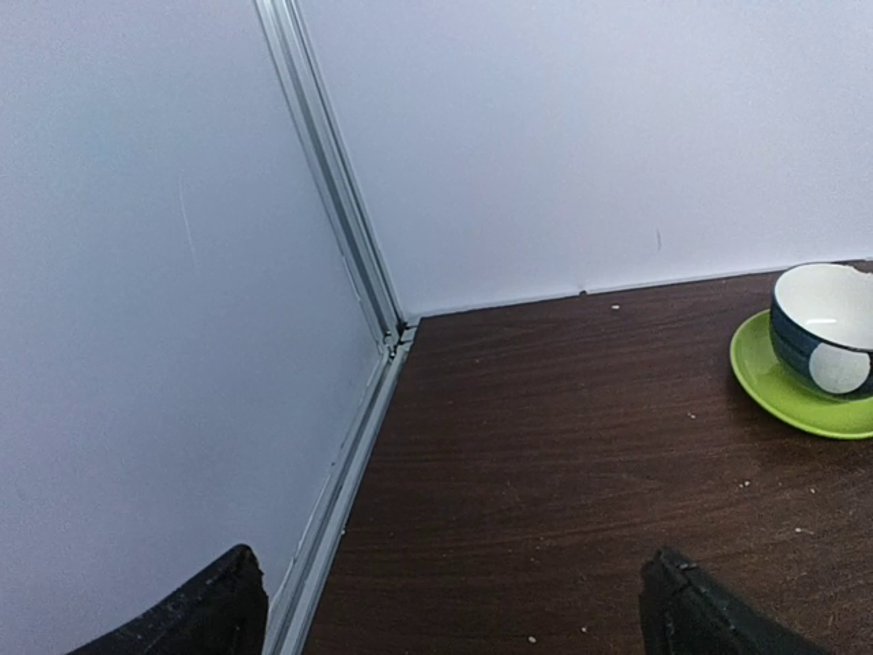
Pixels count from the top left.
1. Robot, how far are your fingertips from the green saucer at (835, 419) in mm?
The green saucer is 285 millimetres away.
